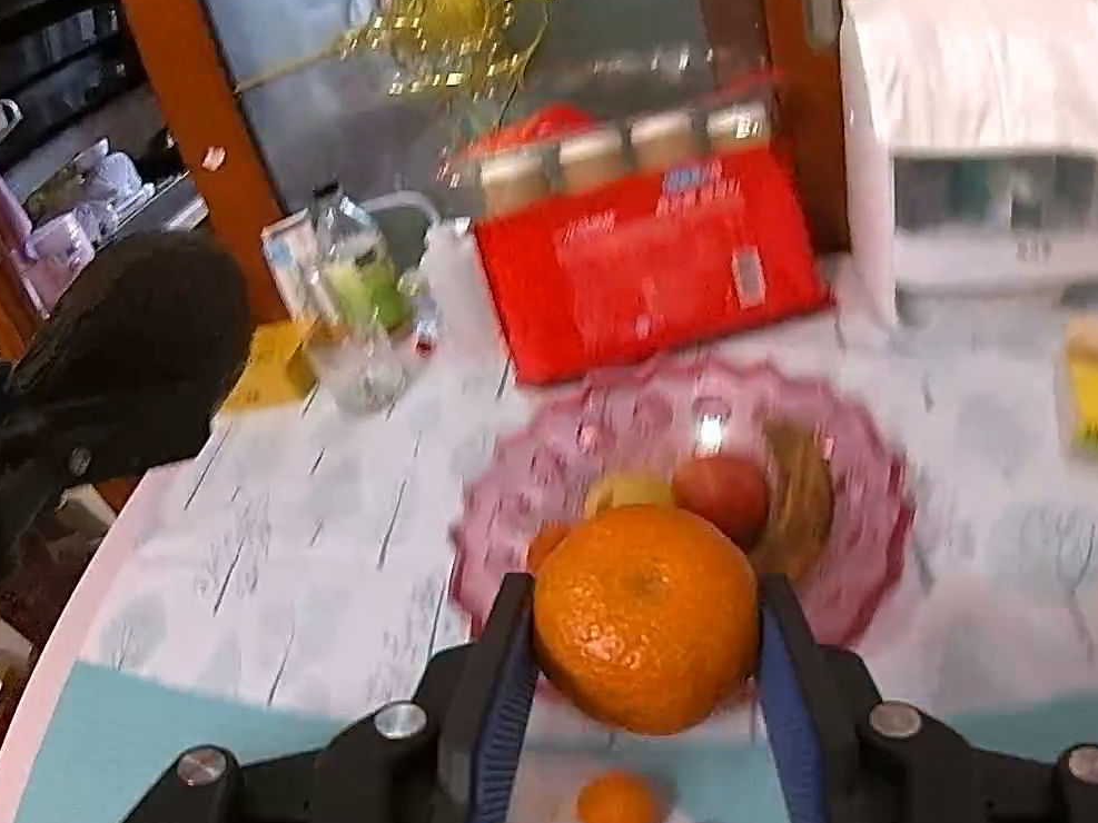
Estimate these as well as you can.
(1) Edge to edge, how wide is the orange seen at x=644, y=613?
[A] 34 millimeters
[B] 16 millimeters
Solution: A
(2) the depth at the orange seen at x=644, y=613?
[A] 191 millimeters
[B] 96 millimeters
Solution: B
